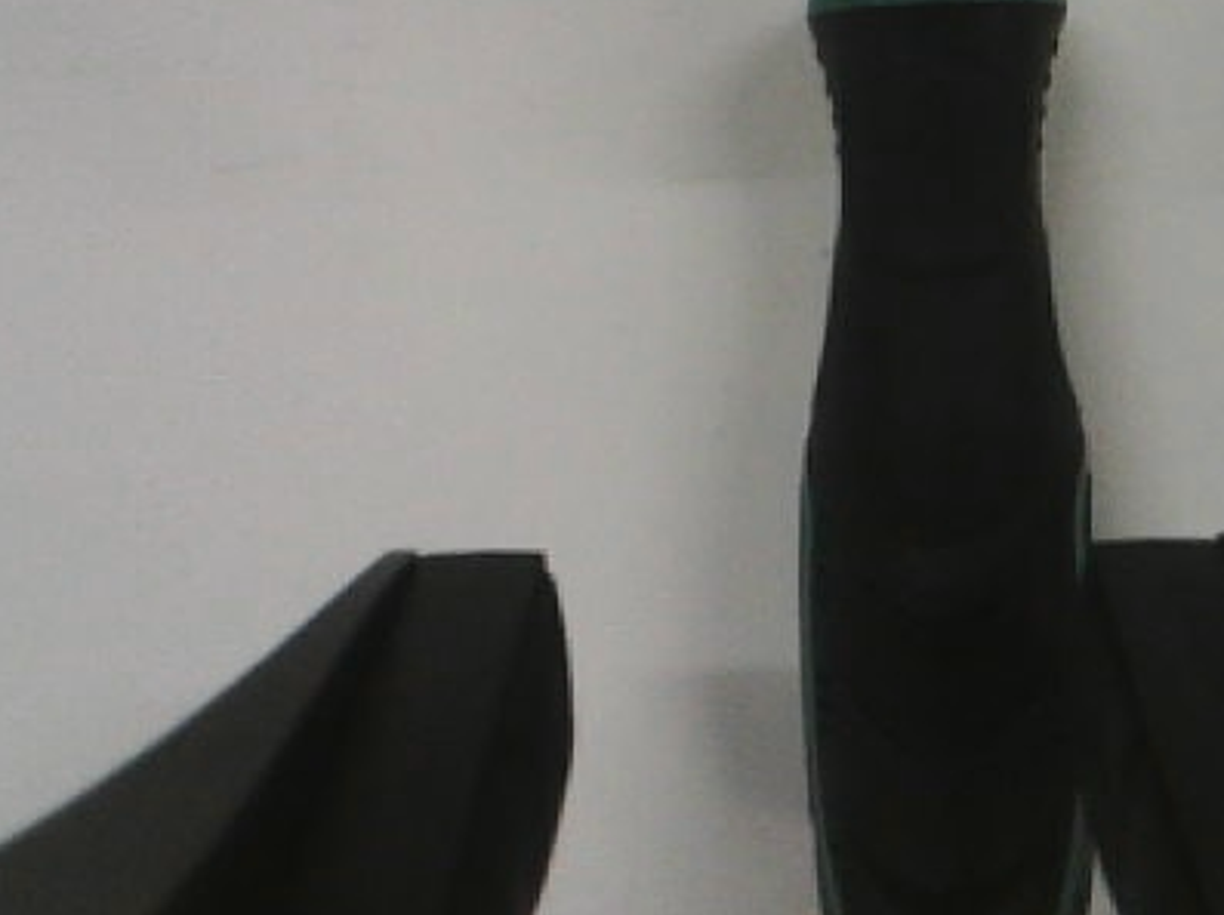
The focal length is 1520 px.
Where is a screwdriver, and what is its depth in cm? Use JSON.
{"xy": [944, 457], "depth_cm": 15.7}
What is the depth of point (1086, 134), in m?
0.178
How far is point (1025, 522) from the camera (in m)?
0.157
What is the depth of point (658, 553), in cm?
18.3
